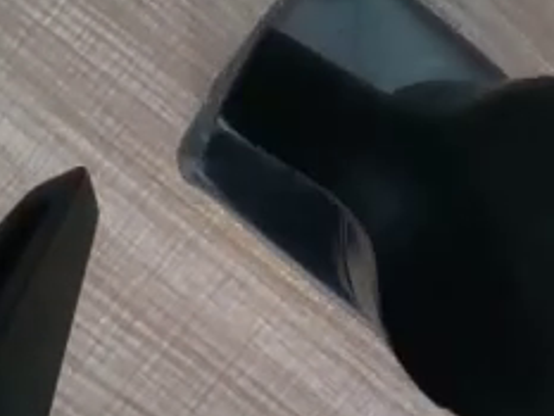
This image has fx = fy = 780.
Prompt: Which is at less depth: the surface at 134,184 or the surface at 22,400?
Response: the surface at 22,400

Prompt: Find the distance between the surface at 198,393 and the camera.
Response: approximately 7.4 inches

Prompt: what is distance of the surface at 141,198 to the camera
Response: approximately 7.2 inches

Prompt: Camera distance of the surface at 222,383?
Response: approximately 7.5 inches

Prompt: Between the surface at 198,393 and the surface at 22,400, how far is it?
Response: approximately 3.8 inches

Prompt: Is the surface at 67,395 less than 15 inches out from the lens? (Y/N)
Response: Y

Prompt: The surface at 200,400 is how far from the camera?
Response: approximately 7.4 inches

